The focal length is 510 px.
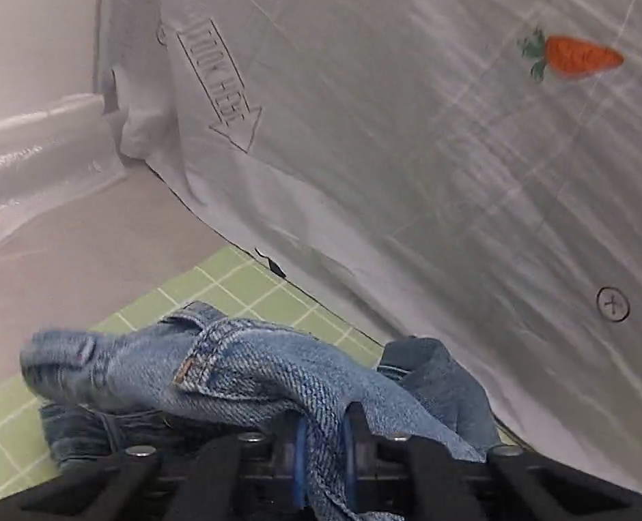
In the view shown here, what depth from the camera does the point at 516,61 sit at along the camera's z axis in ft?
1.019

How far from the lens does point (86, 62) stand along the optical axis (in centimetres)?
51.0

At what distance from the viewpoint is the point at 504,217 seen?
14.42 inches

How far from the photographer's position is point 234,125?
496 mm

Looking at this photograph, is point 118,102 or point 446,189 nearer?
point 446,189

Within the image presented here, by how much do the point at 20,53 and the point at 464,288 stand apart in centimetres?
49.9

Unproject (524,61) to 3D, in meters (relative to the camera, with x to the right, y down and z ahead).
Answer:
(0.137, -0.137, 0.306)

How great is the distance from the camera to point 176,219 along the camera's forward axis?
0.502 metres

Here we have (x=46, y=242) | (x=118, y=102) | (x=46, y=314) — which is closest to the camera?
(x=46, y=314)

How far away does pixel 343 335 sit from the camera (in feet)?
1.478

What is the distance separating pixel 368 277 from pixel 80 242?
0.266 meters

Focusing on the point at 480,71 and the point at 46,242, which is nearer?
the point at 480,71

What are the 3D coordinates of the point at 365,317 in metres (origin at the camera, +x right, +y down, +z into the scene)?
(0.040, 0.052, 0.461)

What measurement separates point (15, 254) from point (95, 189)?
0.410 feet

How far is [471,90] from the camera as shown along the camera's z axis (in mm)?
341

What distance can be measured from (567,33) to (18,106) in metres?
0.512

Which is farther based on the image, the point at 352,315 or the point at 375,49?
the point at 352,315

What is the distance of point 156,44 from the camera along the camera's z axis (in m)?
0.496

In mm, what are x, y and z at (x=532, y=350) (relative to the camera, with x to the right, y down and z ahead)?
(175, 74, 392)

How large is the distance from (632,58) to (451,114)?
5.59 inches

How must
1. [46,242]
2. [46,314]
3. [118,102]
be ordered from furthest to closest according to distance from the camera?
[118,102] → [46,242] → [46,314]

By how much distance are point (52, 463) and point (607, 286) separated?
1.305ft

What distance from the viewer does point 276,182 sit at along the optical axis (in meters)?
0.491
